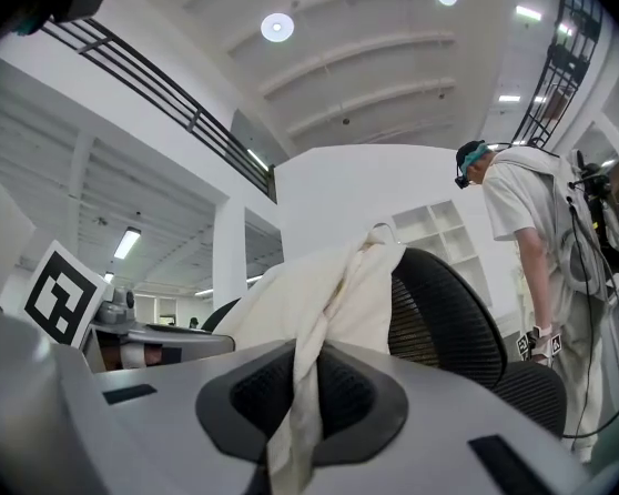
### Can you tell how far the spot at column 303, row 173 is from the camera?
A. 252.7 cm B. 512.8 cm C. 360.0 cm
A

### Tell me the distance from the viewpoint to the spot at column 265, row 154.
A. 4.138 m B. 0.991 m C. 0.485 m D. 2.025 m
A

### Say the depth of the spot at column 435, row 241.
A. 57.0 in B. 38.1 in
A

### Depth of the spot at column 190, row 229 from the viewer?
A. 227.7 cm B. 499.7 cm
A

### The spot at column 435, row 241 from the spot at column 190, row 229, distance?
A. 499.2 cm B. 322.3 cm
B

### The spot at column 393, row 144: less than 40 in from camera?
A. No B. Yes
A

